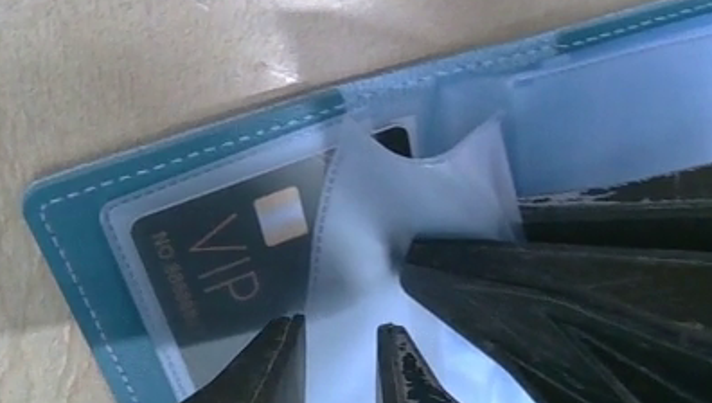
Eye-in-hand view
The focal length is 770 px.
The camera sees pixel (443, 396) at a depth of 103 mm.
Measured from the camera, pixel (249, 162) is 139 mm away.
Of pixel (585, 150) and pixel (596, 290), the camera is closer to pixel (596, 290).
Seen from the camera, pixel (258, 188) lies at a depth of 142 mm.
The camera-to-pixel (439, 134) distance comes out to 147 mm.
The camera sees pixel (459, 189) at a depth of 145 mm.
